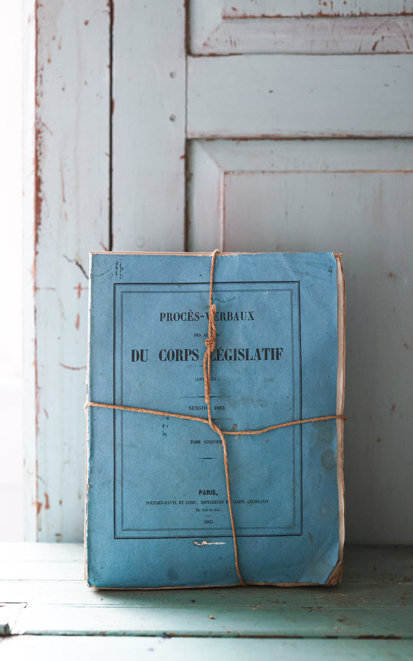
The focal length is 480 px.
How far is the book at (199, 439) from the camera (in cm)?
53.1
